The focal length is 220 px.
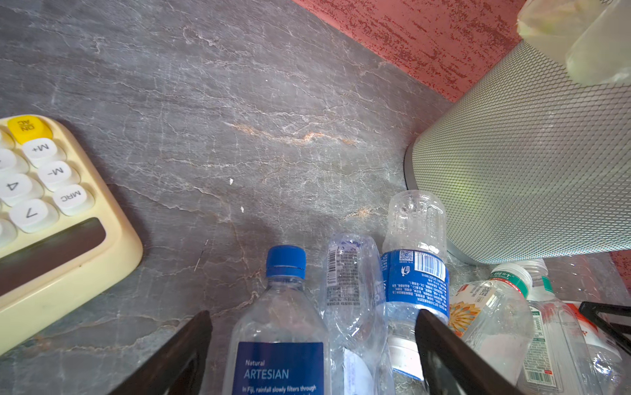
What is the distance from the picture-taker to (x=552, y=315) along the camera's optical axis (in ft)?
0.90

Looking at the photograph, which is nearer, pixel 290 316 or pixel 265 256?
pixel 290 316

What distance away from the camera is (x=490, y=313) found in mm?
211

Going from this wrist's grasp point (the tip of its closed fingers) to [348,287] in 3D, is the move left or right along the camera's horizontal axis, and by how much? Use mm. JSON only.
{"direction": "right", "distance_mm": 28}

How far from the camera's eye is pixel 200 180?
207 mm

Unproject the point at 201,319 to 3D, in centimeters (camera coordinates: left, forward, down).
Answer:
(4.4, 8.7, 4.5)

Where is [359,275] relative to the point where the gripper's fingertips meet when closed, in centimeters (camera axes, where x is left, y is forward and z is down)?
(-3.7, 8.3, 0.8)

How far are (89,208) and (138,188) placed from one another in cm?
3.8

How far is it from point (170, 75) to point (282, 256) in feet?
0.72

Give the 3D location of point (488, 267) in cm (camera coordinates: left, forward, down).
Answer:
(-25.0, 31.6, 9.5)

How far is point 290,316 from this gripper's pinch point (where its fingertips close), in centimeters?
4.8

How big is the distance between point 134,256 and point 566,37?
33.6cm

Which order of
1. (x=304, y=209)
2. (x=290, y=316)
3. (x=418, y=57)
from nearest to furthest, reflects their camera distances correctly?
1. (x=290, y=316)
2. (x=304, y=209)
3. (x=418, y=57)

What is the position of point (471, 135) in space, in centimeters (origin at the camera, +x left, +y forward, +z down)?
(-17.6, 24.8, -6.3)

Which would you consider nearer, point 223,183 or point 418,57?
point 223,183

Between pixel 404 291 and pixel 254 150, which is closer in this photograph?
pixel 404 291

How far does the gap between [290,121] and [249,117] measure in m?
0.05

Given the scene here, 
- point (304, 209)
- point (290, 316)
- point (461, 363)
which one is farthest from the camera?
point (304, 209)

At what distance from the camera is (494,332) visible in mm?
199

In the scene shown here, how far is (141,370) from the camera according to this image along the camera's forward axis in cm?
6.4

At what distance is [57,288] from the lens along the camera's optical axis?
12.5 cm

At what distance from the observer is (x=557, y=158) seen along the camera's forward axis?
19.6 centimetres

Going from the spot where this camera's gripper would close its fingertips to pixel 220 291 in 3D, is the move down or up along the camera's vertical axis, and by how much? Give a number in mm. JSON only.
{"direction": "down", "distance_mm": 21}

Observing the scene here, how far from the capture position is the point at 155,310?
0.16m

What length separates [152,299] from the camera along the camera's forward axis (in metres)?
0.16

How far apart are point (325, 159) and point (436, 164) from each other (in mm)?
144

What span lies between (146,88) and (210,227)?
150mm
